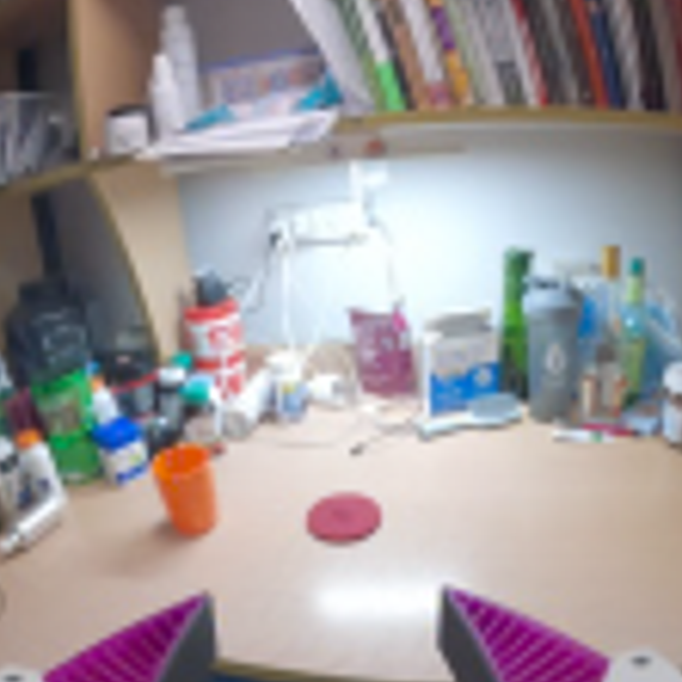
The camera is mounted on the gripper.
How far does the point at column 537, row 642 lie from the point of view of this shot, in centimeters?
Estimated at 10.3 cm.
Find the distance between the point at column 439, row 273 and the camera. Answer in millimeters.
The point at column 439, row 273 sits about 1041 mm away.
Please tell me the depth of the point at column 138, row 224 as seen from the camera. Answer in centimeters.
Estimated at 84.0 cm.
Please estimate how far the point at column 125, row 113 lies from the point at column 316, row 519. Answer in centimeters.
approx 62.1 cm
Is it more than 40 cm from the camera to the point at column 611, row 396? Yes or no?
Yes
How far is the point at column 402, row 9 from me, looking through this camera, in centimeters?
58.4 cm.
